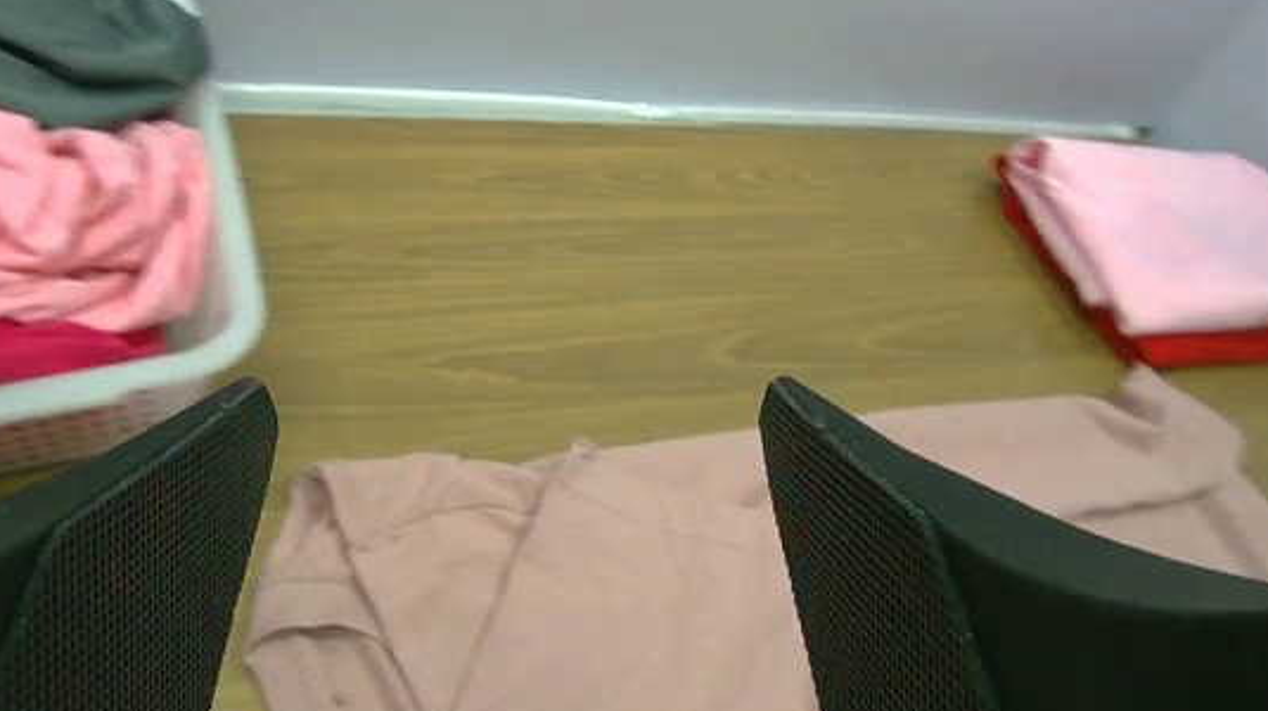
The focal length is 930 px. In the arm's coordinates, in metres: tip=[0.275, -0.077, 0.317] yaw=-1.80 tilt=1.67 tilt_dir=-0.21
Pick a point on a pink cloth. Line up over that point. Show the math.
Pink cloth: at (79, 223)
Spot straight below the gripper: below the picture
Gap right in the picture: about -0.168 m
Gap up in the picture: about 0.219 m
Picture right, in the arm's axes = (cos(yaw), sin(yaw)) = (cos(-1.80), sin(-1.80)) = (-0.227, -0.974)
Picture up, in the arm's axes = (-sin(yaw), cos(yaw)) = (0.974, -0.227)
Move = gap right * picture right + gap up * picture up = -0.168 * (-0.227, -0.974) + 0.219 * (0.974, -0.227) = (0.251, 0.114) m
Target = tip + move = (0.275, -0.077) + (0.251, 0.114) = (0.526, 0.037) m
Length of the move = sqrt(0.251^2 + 0.114^2) = 0.276 m
Already lined up (within 0.02 m)? 0.276 >= 0.02, so no
